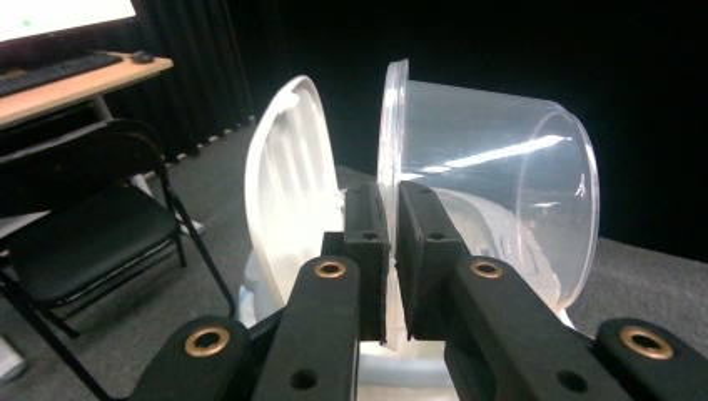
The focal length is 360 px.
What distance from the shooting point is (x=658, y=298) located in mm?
1179

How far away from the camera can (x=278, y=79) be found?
1.35 m

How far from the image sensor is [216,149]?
2.36 m

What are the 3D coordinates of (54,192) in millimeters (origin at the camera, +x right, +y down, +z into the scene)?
(-643, -17, 770)

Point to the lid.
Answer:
(286, 191)

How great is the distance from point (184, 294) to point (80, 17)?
1097 mm

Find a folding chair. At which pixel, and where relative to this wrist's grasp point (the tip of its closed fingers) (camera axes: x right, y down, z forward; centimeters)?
[91,243], offset (-73.3, 10.9, 87.5)

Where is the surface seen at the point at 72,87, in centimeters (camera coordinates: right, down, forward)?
(-87.8, -35.3, 112.0)

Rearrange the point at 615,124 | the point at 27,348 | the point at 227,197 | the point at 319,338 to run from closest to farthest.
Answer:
the point at 319,338 < the point at 615,124 < the point at 27,348 < the point at 227,197

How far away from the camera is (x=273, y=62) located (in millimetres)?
1311

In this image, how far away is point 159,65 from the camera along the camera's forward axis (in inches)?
49.92

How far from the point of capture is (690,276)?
4.061 ft

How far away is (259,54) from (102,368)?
3.896 feet

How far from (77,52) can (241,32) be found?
73.8 centimetres

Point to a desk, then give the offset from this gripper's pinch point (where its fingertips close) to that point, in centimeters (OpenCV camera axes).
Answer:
(74,89), offset (-87.3, -35.2, 99.6)

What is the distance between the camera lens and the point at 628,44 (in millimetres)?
895

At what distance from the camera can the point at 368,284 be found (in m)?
0.08

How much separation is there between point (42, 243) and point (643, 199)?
5.802 feet

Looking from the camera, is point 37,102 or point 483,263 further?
point 37,102

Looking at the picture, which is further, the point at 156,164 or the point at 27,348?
the point at 27,348
